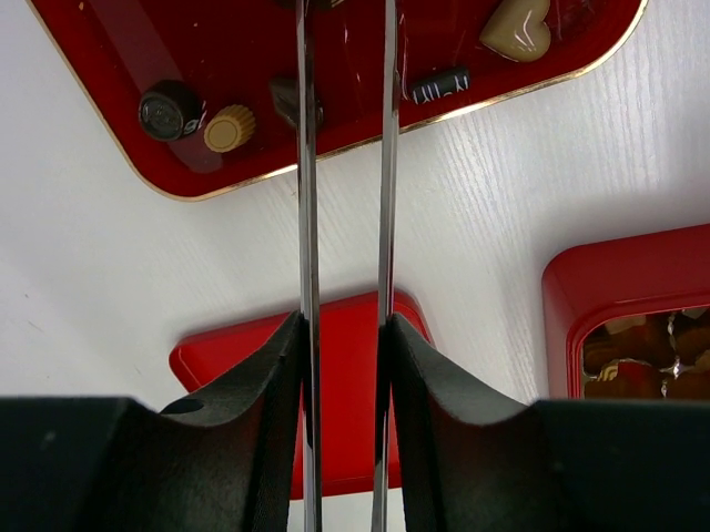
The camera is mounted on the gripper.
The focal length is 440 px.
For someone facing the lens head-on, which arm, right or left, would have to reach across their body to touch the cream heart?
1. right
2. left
1
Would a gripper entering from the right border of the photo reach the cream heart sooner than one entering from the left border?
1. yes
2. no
1
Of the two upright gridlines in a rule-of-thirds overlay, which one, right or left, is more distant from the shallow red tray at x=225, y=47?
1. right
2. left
1
